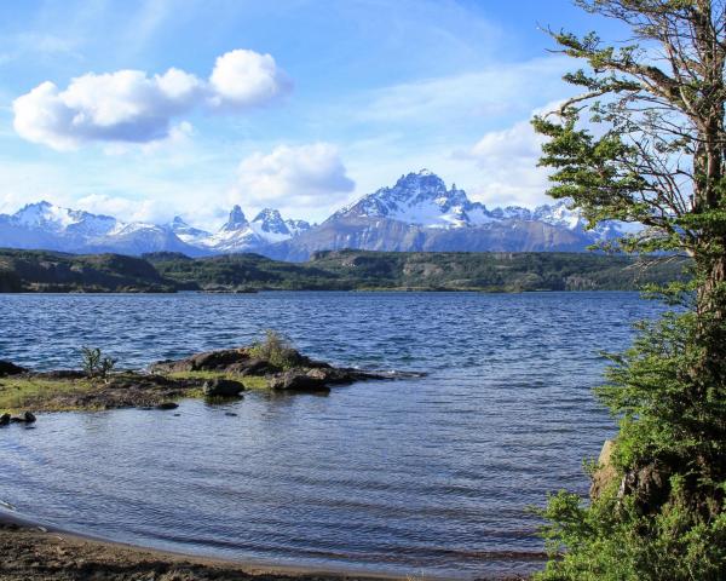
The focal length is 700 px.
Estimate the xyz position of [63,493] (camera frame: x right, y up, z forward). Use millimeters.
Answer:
(-7144, -4835, 16672)

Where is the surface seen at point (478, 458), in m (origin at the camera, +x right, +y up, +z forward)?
(3.41, -4.95, 20.64)

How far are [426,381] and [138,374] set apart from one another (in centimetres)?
1543

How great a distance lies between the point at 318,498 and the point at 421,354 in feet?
126

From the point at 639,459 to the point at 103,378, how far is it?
29.2m

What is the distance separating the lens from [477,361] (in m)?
49.3

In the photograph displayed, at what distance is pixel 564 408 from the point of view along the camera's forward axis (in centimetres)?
2961

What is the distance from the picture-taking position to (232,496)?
54.6 ft

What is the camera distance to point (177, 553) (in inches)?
515

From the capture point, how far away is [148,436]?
904 inches

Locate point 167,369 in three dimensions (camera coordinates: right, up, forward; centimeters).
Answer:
(-1138, -461, 4069)

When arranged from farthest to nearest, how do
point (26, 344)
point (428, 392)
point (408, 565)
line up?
1. point (26, 344)
2. point (428, 392)
3. point (408, 565)

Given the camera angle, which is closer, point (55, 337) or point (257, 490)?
point (257, 490)

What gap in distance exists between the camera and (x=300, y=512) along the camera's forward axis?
15617mm

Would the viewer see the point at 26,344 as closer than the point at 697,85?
No

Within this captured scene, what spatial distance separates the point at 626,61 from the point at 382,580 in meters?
9.65

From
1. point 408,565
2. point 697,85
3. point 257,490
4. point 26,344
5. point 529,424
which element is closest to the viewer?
point 697,85

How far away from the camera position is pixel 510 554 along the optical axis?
44.3 feet

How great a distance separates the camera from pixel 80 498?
53.5 feet

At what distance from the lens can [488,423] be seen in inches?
1036

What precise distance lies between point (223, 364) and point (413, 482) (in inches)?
971

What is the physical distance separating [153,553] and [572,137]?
1036cm

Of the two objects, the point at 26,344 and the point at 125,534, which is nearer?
the point at 125,534
